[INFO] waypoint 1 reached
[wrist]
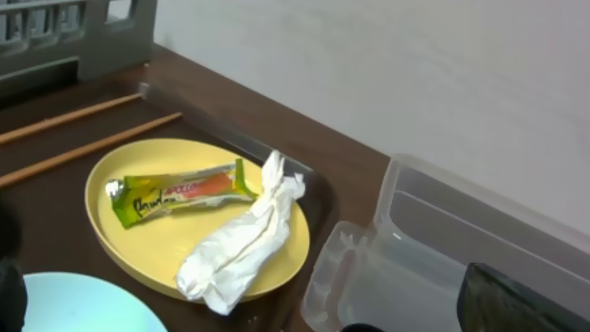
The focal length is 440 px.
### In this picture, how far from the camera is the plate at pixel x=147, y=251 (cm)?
31.8cm

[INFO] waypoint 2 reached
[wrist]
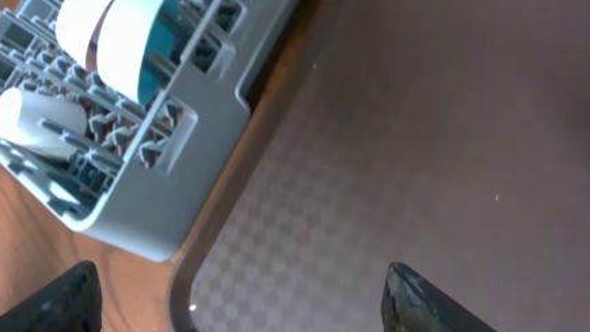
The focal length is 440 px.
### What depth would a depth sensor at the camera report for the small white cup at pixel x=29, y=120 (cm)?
43.3cm

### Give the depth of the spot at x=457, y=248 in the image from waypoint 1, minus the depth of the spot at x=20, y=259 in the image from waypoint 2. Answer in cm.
-10.6cm

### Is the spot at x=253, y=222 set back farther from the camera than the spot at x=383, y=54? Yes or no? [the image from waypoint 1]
no

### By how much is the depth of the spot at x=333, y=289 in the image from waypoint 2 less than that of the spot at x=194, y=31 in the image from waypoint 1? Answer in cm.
31.2cm

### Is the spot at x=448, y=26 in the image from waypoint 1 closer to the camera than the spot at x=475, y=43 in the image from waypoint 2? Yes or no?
no

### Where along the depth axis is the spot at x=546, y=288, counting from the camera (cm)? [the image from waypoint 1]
39.3cm

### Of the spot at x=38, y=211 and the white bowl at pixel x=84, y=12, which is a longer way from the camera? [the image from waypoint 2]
the spot at x=38, y=211

